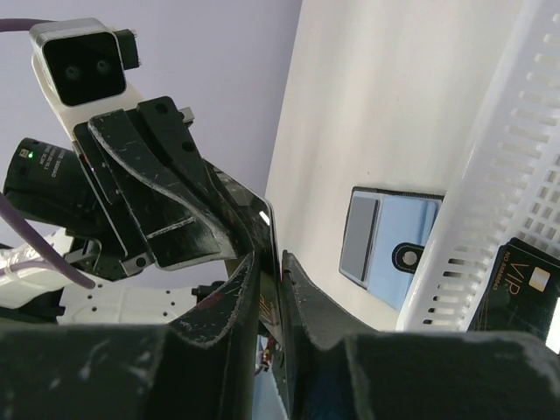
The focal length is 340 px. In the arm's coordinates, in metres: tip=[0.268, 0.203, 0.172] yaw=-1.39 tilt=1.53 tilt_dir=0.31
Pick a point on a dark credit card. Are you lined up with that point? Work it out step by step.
Dark credit card: at (520, 301)
Where the gripper would land, going straight down: (519, 294)
Offset right in the picture ~ -0.002 m
Offset up in the picture ~ -0.004 m
Picture right, in the arm's axes = (cos(yaw), sin(yaw)) = (cos(-1.39), sin(-1.39)) = (0.180, -0.984)
Picture up, in the arm's axes = (-sin(yaw), cos(yaw)) = (0.984, 0.180)
Move = offset right * picture right + offset up * picture up = -0.002 * (0.180, -0.984) + (-0.004) * (0.984, 0.180) = (-0.004, 0.001) m
New position = tip + move = (0.268, 0.203) + (-0.004, 0.001) = (0.264, 0.204) m
Distance to move = sqrt((-0.004)**2 + 0.001**2) = 0.004 m
Lined up (within 0.02 m)? 0.004 < 0.02, so yes
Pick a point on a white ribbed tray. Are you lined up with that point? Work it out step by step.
White ribbed tray: at (504, 196)
Where the gripper would land, going straight down: (519, 294)
Offset right in the picture ~ 0.013 m, ignoring height (the point only appears left of the landing spot because of the viewpoint)
Offset up in the picture ~ 0.060 m
Picture right, in the arm's axes = (cos(yaw), sin(yaw)) = (cos(-1.39), sin(-1.39)) = (0.180, -0.984)
Picture up, in the arm's axes = (-sin(yaw), cos(yaw)) = (0.984, 0.180)
Move = offset right * picture right + offset up * picture up = 0.013 * (0.180, -0.984) + 0.060 * (0.984, 0.180) = (0.061, -0.002) m
New position = tip + move = (0.268, 0.203) + (0.061, -0.002) = (0.329, 0.201) m
Distance to move = sqrt(0.061**2 + (-0.002)**2) = 0.061 m
Lined up (within 0.02 m)? 0.061 >= 0.02, so no
